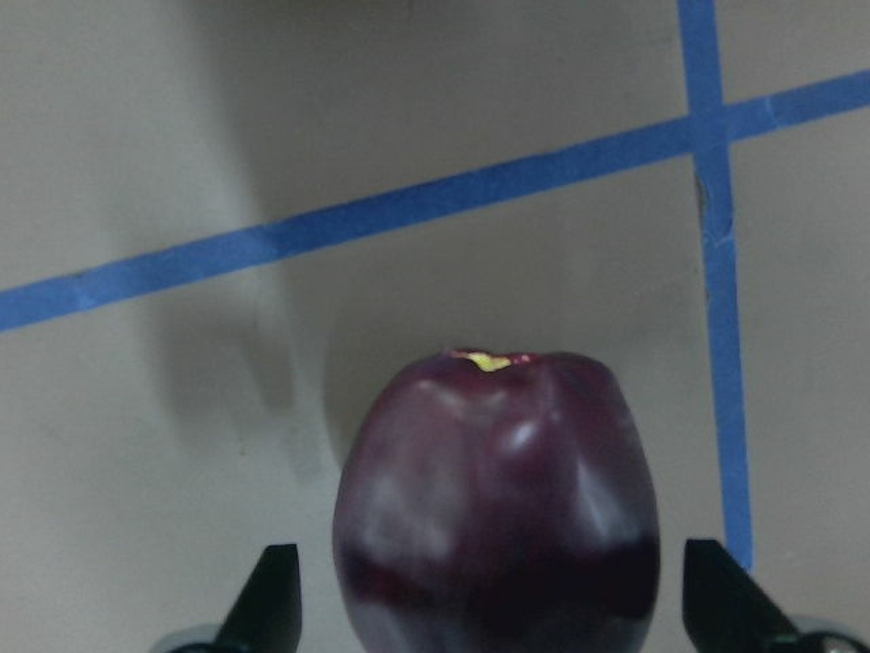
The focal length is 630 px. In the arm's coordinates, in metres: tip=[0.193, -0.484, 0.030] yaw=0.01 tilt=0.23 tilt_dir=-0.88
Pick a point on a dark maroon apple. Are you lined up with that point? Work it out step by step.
Dark maroon apple: pixel (496, 491)
Going straight down, the gripper lands at: (487, 555)
Offset right in the image ≈ -0.001 m
Offset up in the image ≈ 0.027 m
Image right, in the arm's axes = (cos(yaw), sin(yaw)) = (cos(0.01), sin(0.01)) = (1.000, 0.010)
Image up, in the arm's axes = (-sin(yaw), cos(yaw)) = (-0.010, 1.000)
Move = offset right · image right + offset up · image up = -0.001 · (1.000, 0.010) + 0.027 · (-0.010, 1.000) = (-0.001, 0.027) m
Target = tip + move = (0.193, -0.484) + (-0.001, 0.027) = (0.192, -0.457) m
Distance to move = √((-0.001)² + 0.027²) = 0.027 m
Lined up (within 0.02 m)? 0.027 ≥ 0.02, so no
